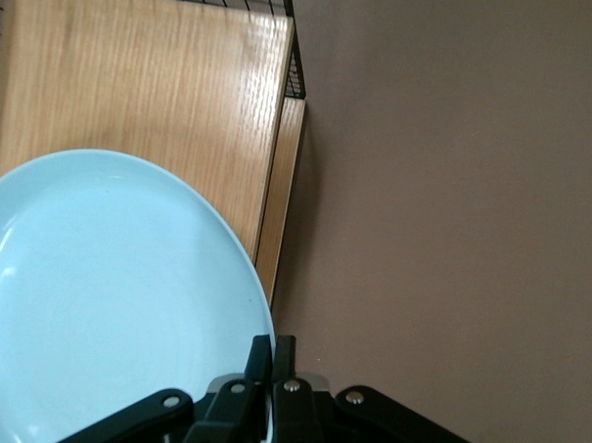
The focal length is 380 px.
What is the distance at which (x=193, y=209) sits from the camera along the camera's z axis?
0.553 feet

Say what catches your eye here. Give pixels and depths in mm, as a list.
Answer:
- plate (110, 296): 178 mm

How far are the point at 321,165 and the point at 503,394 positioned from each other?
0.893 feet

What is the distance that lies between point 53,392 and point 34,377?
1.2 cm

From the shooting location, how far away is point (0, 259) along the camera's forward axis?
180mm

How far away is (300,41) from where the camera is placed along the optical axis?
345 millimetres

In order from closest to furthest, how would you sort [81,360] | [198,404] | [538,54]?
1. [198,404]
2. [81,360]
3. [538,54]

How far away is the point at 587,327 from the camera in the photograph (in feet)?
1.12

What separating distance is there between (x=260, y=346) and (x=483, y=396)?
0.980 ft

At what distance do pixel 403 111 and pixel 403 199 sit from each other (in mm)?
80

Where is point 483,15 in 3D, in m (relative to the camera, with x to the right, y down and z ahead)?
(0.168, -0.185, 0.333)

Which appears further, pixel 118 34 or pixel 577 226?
pixel 577 226

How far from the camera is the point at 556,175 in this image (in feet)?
1.10

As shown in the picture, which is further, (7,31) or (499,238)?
(499,238)

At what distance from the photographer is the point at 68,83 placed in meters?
0.20

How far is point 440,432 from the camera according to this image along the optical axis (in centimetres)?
9.4

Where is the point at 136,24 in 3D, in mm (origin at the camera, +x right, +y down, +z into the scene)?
(-82, -101, 192)

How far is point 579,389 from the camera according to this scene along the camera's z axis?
345 millimetres
